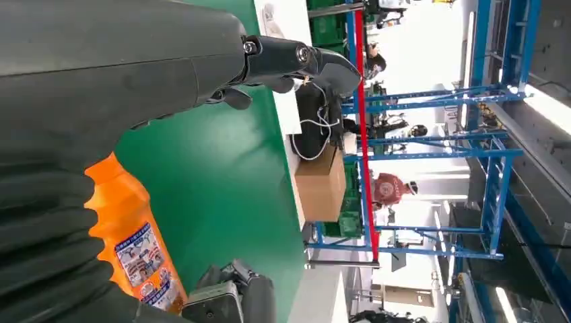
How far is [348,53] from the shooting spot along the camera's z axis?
8.344ft
